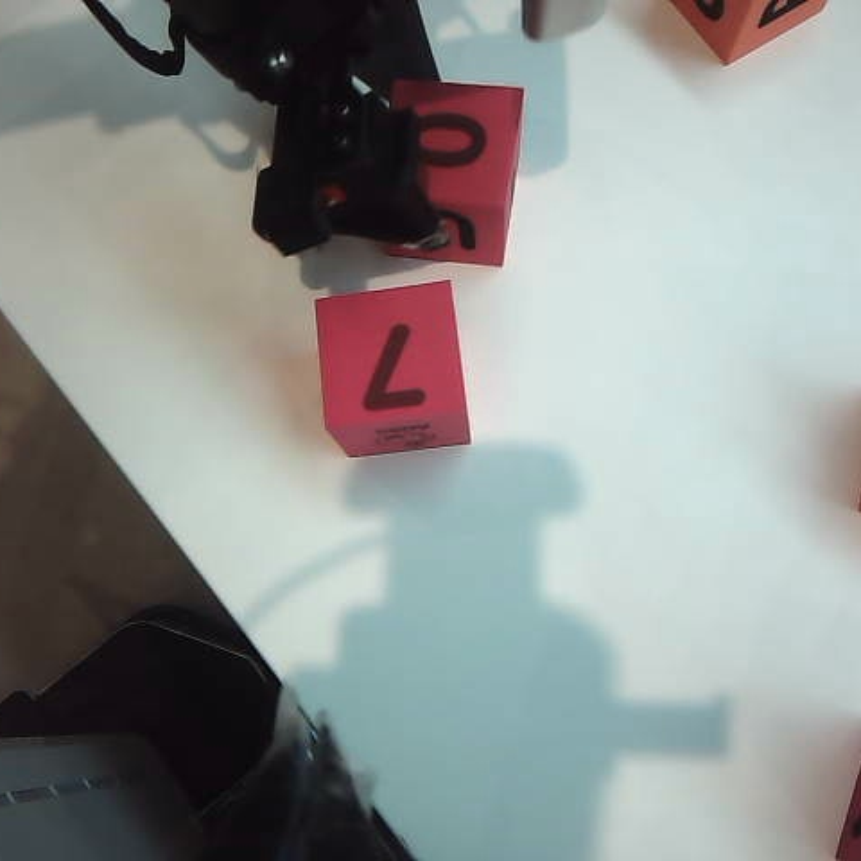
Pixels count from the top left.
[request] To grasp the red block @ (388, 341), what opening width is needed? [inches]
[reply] 2.0
